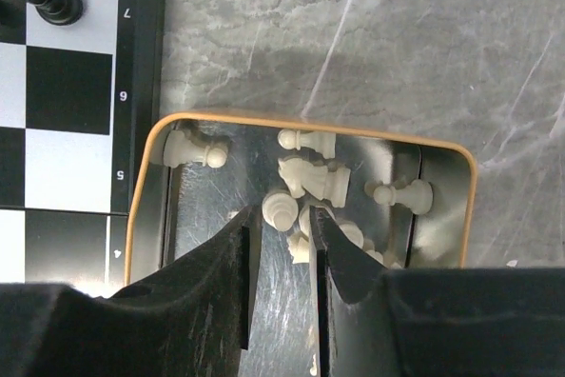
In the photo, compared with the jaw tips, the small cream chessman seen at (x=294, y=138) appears higher.
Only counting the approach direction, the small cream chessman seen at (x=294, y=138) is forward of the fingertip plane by 4.2 centimetres.
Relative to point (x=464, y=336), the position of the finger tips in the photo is higher.
